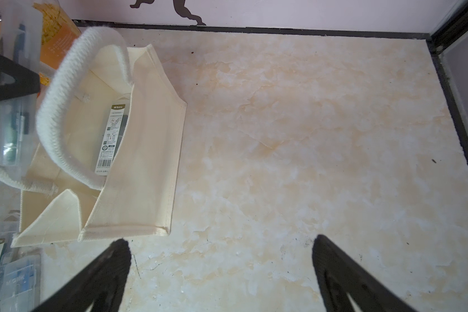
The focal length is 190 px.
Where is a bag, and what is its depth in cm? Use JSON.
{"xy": [120, 204], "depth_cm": 22.1}
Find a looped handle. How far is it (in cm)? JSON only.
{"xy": [96, 38], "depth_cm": 12.2}
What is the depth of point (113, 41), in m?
0.142
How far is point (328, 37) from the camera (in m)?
0.444
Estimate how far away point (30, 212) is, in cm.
20.3
